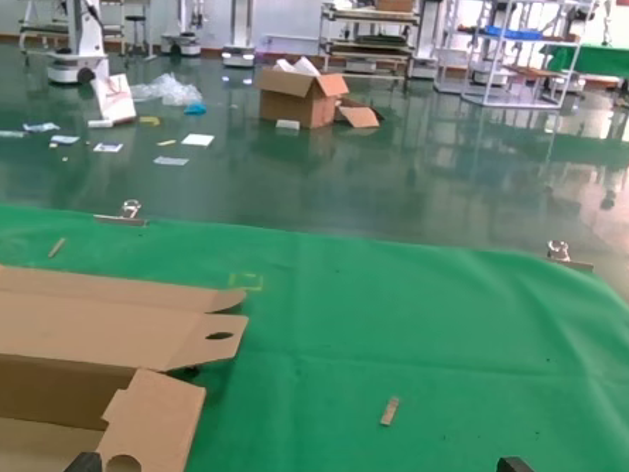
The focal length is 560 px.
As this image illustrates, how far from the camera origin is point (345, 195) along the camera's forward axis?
10.150ft

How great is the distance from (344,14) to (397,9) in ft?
1.800

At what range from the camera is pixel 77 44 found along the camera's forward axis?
4.523 m

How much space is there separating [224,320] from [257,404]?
10.0 centimetres

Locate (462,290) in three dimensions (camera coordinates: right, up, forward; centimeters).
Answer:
(17.0, -6.3, 65.7)

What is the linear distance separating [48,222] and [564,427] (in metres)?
0.635

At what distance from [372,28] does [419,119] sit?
1.478m

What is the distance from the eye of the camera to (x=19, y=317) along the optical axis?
1.552ft

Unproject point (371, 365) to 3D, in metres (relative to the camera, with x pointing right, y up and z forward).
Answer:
(0.051, -0.118, 0.513)

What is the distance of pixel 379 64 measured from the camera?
5.761m

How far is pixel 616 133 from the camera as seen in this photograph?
4.691 metres

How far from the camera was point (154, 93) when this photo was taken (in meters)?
4.506

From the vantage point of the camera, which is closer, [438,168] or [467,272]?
[467,272]

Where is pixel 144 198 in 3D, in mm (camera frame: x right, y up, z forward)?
(-875, 193, 2792)

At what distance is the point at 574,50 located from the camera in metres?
4.847

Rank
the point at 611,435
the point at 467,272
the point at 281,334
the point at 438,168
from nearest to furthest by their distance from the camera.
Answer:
the point at 611,435 < the point at 281,334 < the point at 467,272 < the point at 438,168

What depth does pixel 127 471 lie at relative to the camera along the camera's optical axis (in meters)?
0.307

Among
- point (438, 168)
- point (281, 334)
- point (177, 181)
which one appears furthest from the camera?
point (438, 168)

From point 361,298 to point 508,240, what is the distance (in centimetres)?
229.4

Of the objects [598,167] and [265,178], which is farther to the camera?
[598,167]

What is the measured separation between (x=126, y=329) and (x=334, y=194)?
2.659 meters

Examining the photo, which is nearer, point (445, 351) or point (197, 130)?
point (445, 351)

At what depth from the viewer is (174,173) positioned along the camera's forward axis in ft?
10.374
